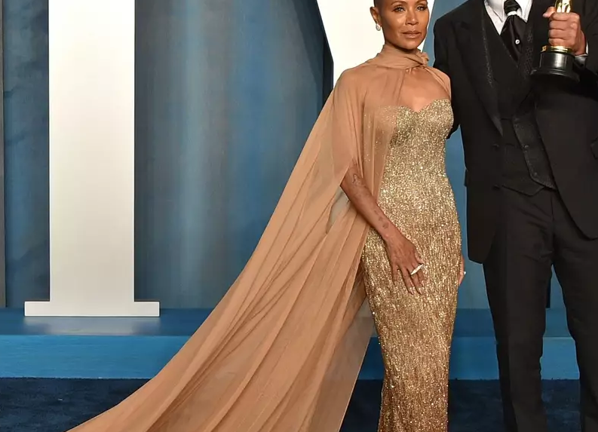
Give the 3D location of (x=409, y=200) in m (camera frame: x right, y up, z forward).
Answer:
(0.30, 0.04, 3.11)

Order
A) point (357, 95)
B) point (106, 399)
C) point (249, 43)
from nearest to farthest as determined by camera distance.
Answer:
point (357, 95) < point (106, 399) < point (249, 43)

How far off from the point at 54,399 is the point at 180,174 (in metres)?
1.44

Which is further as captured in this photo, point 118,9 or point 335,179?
point 118,9

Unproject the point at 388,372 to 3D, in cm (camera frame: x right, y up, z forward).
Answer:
(24, -43, 315)

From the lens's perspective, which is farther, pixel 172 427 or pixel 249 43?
pixel 249 43

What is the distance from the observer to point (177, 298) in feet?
18.4

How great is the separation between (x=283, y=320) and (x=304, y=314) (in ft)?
0.20

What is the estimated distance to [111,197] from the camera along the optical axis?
16.8 feet

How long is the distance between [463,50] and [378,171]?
0.42m

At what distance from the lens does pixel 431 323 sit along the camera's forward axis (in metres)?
3.11

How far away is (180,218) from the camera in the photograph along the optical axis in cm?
556

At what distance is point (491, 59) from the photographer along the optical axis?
10.4 feet

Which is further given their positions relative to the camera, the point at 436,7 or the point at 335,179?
the point at 436,7

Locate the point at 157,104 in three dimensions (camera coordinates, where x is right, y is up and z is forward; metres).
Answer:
(-0.68, 0.54, 5.50)

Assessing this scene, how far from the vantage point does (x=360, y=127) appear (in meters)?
3.14

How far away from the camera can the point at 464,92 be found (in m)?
3.22

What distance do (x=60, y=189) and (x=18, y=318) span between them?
0.62m

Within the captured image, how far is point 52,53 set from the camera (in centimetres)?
505

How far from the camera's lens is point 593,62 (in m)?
3.03

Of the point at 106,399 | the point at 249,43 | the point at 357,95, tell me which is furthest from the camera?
the point at 249,43

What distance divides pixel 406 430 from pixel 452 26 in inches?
44.6

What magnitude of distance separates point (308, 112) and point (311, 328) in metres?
2.40
